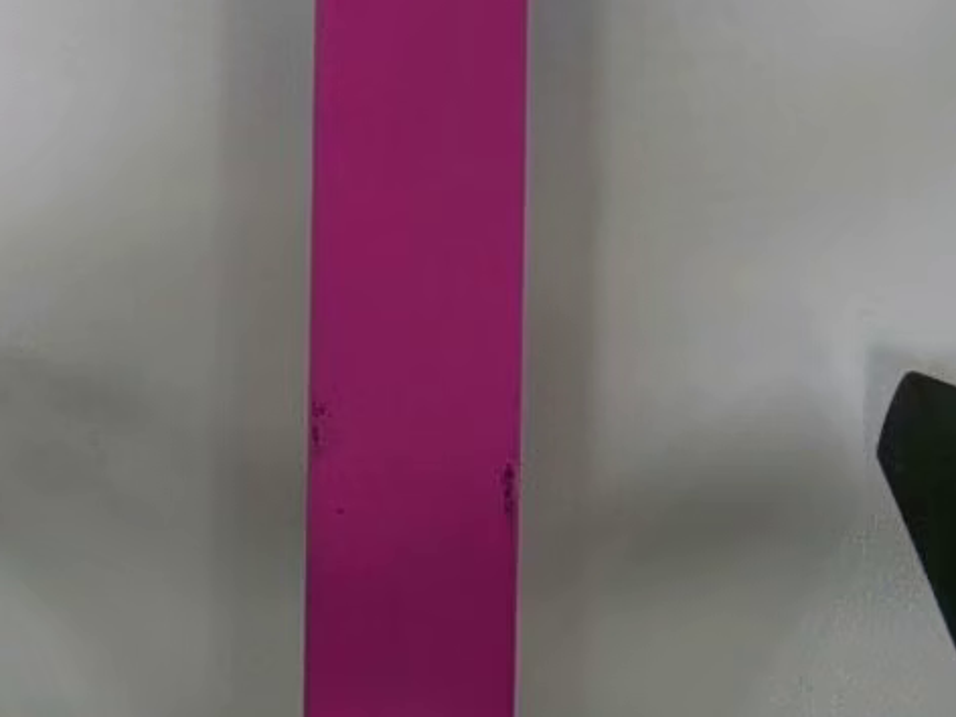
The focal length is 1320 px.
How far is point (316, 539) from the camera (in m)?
0.12
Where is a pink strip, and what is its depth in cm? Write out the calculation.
Position in the image: (414, 448)
Edge pixels: (309, 441), (521, 445)
Size in pixels = √((521 - 309)² + (445 - 441)²) = 212 px
Physical size ≈ 1.9 cm
Distance = focal length × physical size / size in pixels = 1320 × 1.9 / 212 = 11.8 cm
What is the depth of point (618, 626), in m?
0.13
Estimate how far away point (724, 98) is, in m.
0.13
